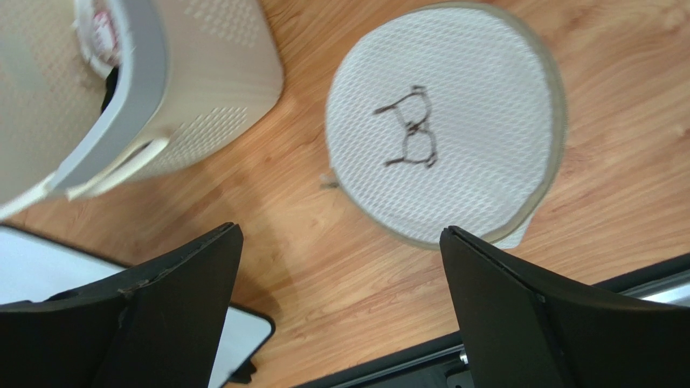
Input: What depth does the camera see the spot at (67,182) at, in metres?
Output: 0.254 metres
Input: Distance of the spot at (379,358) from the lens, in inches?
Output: 15.6 inches
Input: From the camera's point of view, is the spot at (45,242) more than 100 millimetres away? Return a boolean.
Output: true
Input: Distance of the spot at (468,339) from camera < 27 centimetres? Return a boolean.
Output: true
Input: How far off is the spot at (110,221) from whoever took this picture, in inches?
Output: 20.9 inches
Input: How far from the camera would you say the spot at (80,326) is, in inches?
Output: 2.4 inches
